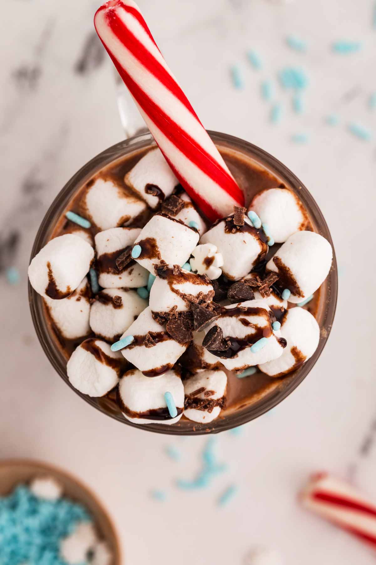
[request] The glass mug — depth?
[reply] The glass mug sits about 21.4 cm away.
[request] Estimate the real-world distance between the surface at <32, 424> and the glass mug @ <274, 387>.
[reply] The distance is about 9.6 cm.
[request] What depth does the camera see the pile of marshmallows at?
[reply] Maybe 18.8 cm.
[request] Camera distance of the surface at <145, 140>?
[reply] That's 22.1 cm.
[request] So is the surface at <176, 156> further from the camera than 50 cm, would you say? (Y/N)
[reply] N
[request] what is distance of the surface at <320, 304> to the camera
[reply] Maybe 21.9 cm.
[request] the camera and the surface at <32, 424> less than 20 cm apart? (Y/N)
[reply] N
[request] How far off is the pile of marshmallows @ <180, 293> from the surface at <320, 304>?
[reply] About 5.0 cm apart.
